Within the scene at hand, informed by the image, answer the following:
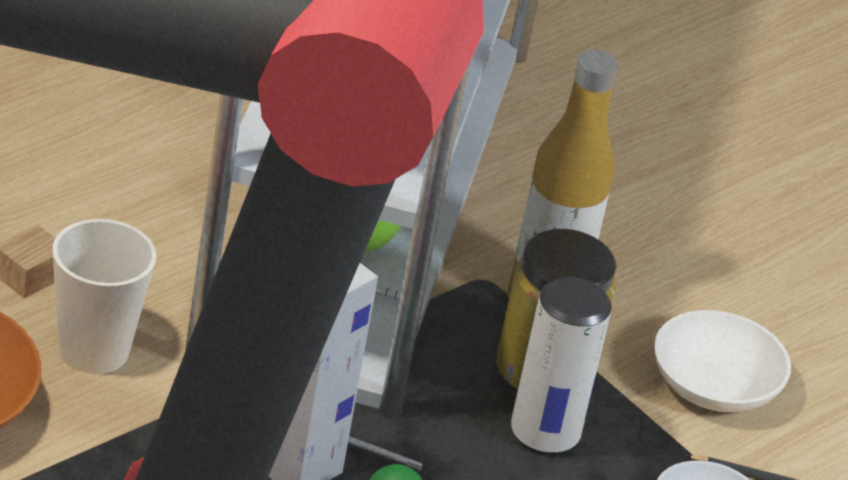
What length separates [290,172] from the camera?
1874mm

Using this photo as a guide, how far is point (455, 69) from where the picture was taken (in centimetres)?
183.5

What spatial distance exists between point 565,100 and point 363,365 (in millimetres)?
421

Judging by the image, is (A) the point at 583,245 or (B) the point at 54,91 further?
(B) the point at 54,91

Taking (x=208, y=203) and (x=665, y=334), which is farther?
(x=665, y=334)

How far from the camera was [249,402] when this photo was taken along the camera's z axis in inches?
78.15

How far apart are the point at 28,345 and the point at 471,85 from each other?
0.383 metres

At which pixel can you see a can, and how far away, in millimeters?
[561, 364], 2357 millimeters

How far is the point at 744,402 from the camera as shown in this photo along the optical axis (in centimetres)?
245.0

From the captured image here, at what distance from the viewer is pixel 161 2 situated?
1.837 metres

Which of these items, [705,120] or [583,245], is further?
[705,120]

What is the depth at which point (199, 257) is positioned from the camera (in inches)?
93.32

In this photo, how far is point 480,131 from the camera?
8.817 ft

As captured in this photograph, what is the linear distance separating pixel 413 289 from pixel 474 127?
37.6 cm

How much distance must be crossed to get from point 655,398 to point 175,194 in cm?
41.9

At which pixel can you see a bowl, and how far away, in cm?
(721, 360), 252.4 cm

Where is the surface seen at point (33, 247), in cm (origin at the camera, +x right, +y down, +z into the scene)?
(-29.6, 0.6, 246.9)

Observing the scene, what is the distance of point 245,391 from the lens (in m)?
1.978

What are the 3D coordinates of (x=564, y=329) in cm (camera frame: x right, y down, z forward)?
(10.1, 6.4, 233.7)
